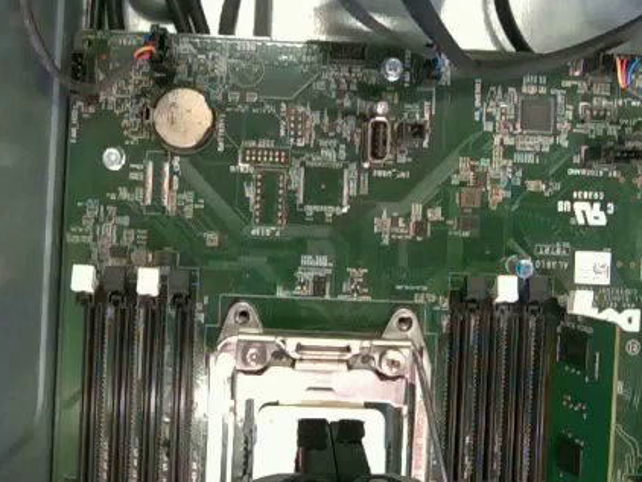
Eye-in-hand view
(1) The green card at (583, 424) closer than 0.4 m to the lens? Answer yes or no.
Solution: Yes.
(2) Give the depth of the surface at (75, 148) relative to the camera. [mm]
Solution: ~202 mm.
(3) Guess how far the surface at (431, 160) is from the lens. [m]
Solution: ~0.211 m.
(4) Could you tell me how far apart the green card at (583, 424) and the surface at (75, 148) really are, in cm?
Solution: ~18.8 cm.
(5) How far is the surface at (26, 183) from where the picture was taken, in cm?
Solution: ~17.8 cm.
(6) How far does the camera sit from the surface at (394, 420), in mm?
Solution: ~209 mm.
